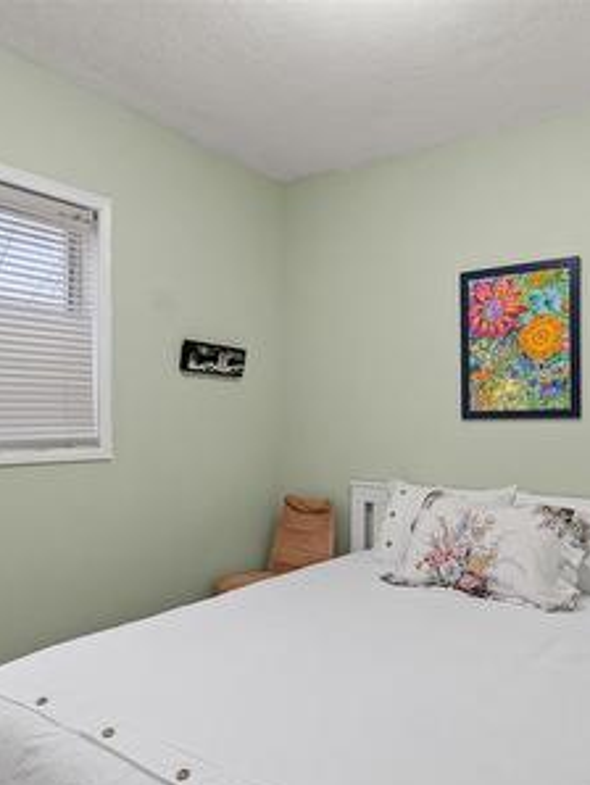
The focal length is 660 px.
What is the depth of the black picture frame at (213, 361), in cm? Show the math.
Endpoints: (179, 354), (246, 363)
Actual size ~ 33.1 cm
Size in pixels = sqrt((246 - 179)**2 + (363 - 354)**2) = 68 px
Depth = focal length * actual size / size in pixels = 660 * 33.1 / 68 = 321.3 cm
